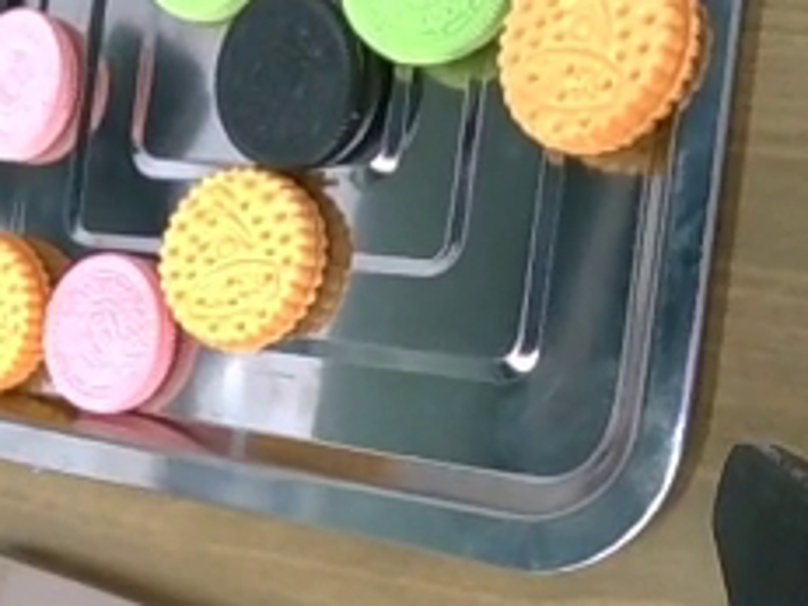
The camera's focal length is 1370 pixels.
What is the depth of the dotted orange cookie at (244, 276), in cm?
35.2
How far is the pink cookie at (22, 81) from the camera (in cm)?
40.9
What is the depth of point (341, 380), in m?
0.345
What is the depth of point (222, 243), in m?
0.353
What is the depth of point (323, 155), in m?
0.339
